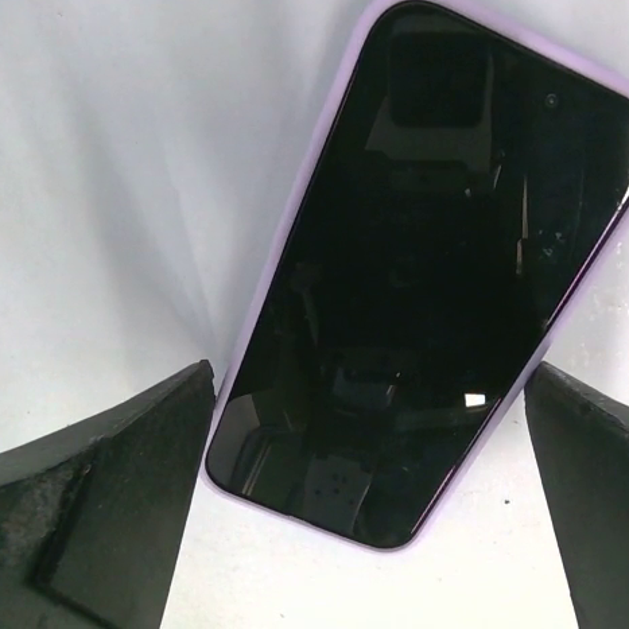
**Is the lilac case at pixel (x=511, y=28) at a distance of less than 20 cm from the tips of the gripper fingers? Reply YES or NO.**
YES.

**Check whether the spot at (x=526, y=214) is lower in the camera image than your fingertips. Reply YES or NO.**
NO.

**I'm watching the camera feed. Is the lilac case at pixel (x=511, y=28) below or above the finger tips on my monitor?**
Above.

